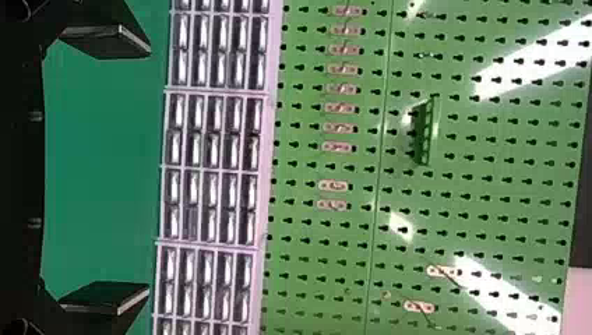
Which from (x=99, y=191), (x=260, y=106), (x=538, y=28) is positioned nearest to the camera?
(x=99, y=191)

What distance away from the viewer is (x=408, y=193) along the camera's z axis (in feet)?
2.586

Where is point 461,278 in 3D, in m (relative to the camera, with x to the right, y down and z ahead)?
(0.417, 0.276, 0.761)

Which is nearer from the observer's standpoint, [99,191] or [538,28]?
[99,191]

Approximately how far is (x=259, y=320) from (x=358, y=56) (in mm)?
699

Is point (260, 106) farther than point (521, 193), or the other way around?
point (521, 193)

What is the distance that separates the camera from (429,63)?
752mm

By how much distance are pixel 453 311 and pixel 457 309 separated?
13mm

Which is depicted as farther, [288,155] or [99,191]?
[288,155]

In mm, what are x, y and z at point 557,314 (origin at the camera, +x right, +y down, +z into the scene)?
(654, 364, 751)

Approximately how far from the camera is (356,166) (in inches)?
30.32

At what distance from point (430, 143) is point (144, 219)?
64.4 cm

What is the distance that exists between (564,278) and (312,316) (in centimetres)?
63.6

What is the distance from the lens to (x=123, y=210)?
54.2 centimetres

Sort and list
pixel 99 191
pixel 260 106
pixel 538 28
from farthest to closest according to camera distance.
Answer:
pixel 538 28, pixel 260 106, pixel 99 191

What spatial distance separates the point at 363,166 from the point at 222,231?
377mm

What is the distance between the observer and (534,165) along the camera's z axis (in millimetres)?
743

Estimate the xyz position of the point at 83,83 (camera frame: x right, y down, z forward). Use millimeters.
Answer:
(-311, -127, 433)

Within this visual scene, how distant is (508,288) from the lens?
75.4cm

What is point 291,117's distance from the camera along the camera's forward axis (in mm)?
777

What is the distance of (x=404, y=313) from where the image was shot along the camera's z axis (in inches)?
30.28

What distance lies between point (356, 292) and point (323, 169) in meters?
0.328

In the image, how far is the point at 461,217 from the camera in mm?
774
